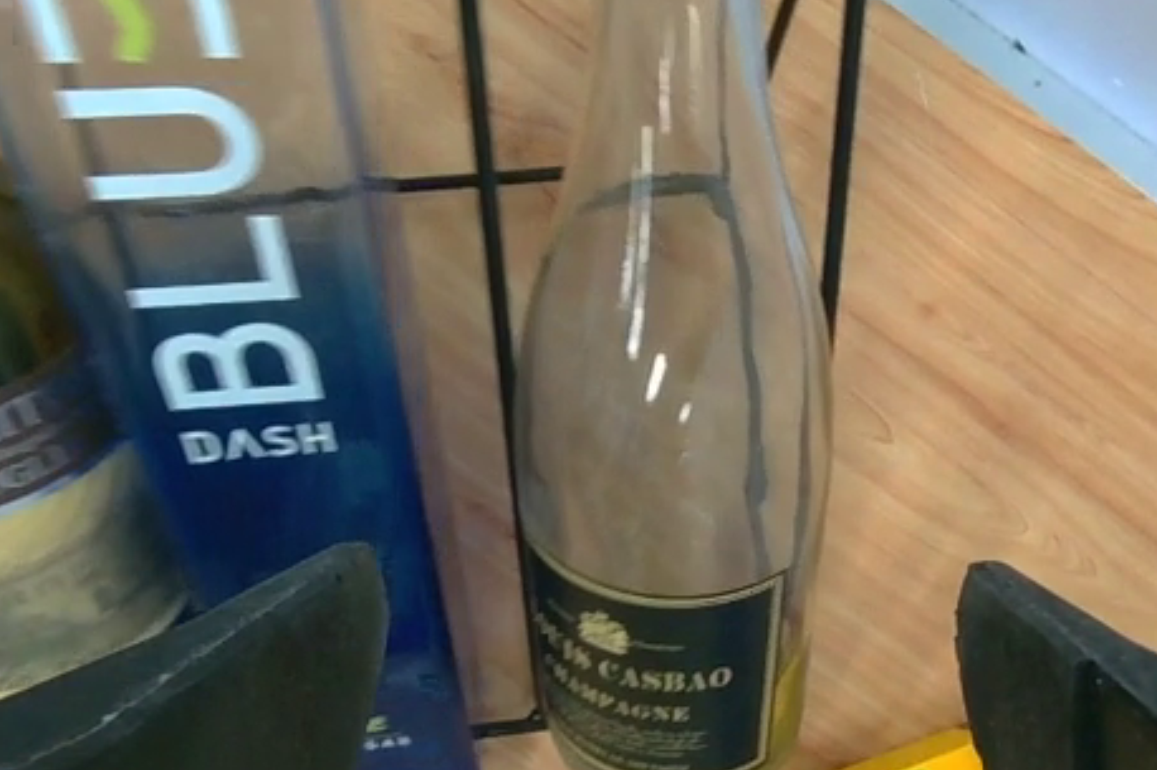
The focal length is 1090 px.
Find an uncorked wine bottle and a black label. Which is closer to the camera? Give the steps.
Uncorked wine bottle: at (670, 425), depth ≈ 25.2 cm
Black label: at (655, 662), depth ≈ 27.9 cm
Depths: 25.2 < 27.9
Answer: uncorked wine bottle
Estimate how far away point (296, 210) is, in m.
0.20
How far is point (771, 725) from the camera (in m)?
0.31
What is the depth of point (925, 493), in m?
0.41
